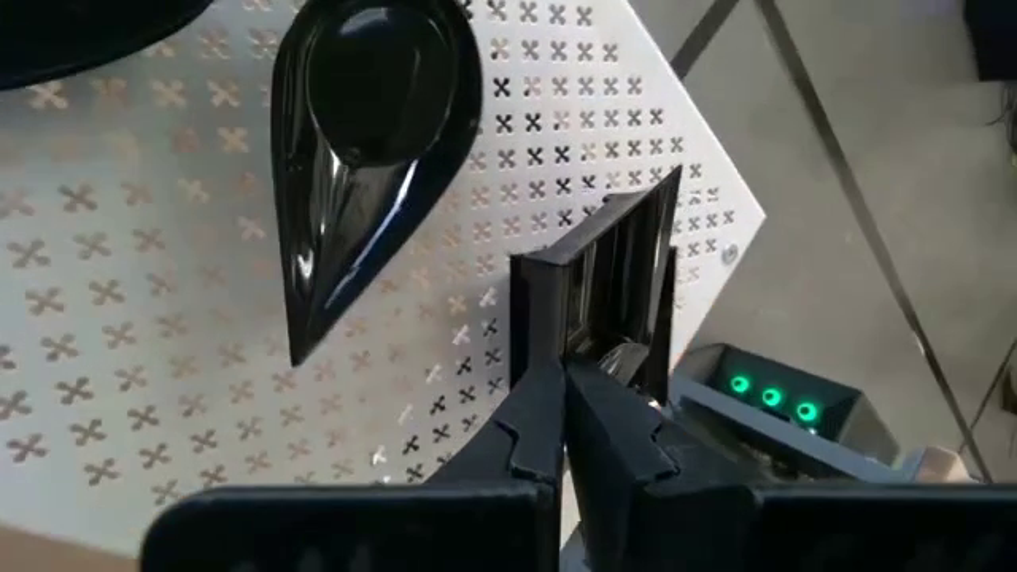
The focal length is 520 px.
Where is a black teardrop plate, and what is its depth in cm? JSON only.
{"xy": [375, 78], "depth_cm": 13.0}
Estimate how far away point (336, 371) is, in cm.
15.7
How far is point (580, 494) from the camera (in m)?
0.086
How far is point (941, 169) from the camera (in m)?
2.613
